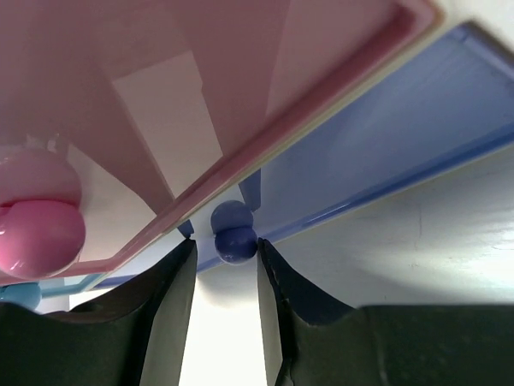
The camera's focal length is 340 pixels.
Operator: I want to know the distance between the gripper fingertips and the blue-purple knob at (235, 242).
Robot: 7 millimeters
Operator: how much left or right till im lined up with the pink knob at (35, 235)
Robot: 38 millimeters to the left
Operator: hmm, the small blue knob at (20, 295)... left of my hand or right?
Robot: Left
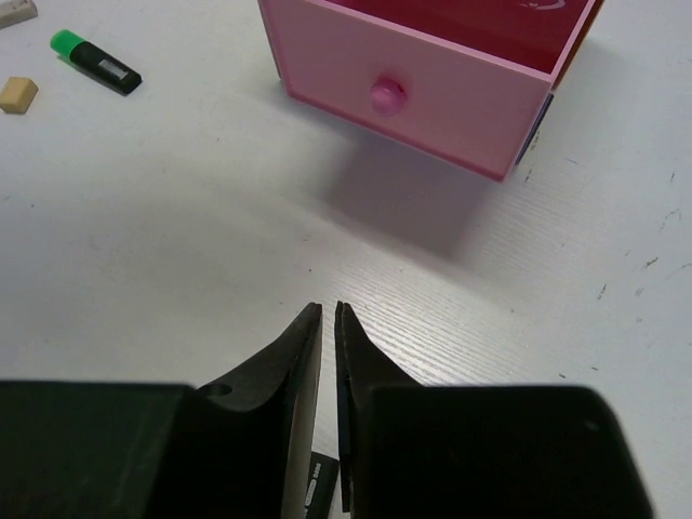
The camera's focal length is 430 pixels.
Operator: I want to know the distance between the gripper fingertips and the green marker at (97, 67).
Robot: 397 millimeters
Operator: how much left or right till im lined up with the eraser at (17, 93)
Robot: 305 millimeters to the left
